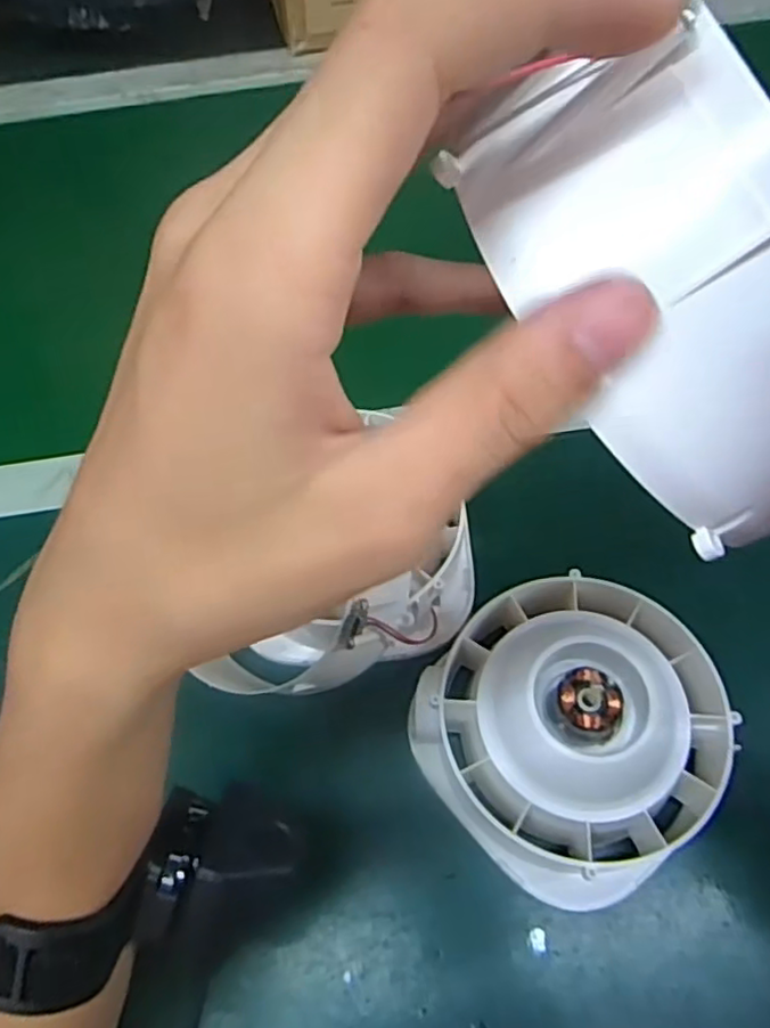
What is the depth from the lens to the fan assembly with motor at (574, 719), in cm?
33.5
